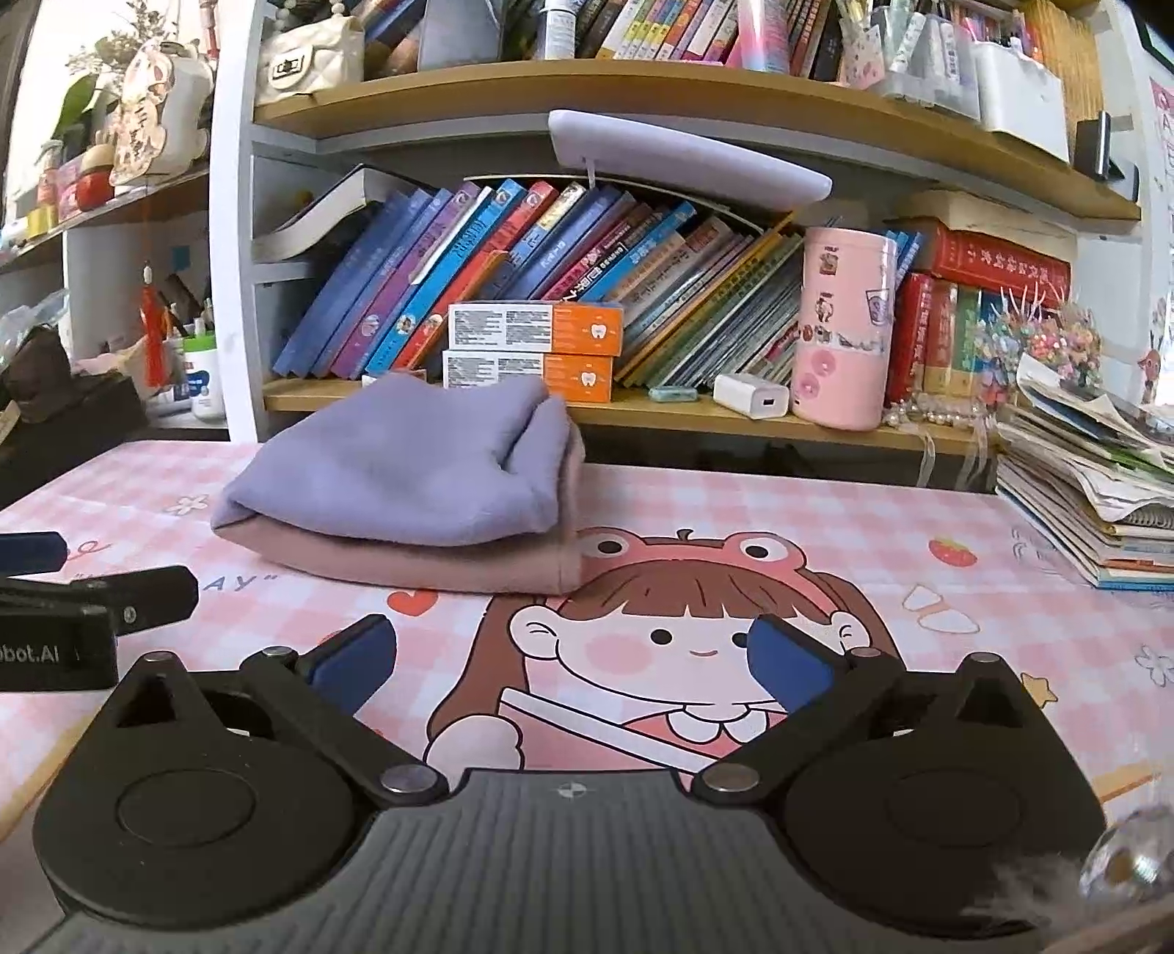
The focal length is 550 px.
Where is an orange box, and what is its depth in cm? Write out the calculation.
Location: (478, 326)
Edge pixels: (447, 322), (622, 331)
Apparent span = sqrt((622 - 447)^2 + (331 - 322)^2) = 175 px
True span ≈ 14.7 cm
Distance from the camera = focal length * true span / apparent span = 550 * 14.7 / 175 = 46.2 cm
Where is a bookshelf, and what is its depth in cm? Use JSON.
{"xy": [633, 409], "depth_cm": 44.4}
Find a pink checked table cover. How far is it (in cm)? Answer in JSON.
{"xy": [629, 671], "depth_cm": 21.6}
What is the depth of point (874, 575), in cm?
28.1
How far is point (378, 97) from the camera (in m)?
0.369
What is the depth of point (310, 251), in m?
0.452
